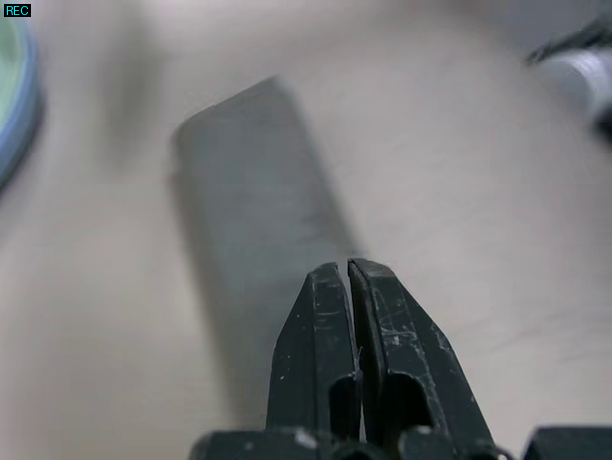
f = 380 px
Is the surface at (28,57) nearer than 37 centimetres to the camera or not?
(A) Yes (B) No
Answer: (A) Yes
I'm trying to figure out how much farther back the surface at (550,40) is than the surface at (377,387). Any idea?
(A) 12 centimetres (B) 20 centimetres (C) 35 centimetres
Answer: (A) 12 centimetres
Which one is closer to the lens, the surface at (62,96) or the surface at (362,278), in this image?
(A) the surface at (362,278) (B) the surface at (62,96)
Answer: (A) the surface at (362,278)
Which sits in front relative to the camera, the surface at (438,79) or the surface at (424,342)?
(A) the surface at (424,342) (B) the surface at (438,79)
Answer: (A) the surface at (424,342)
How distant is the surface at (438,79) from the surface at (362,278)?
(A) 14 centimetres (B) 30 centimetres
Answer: (A) 14 centimetres
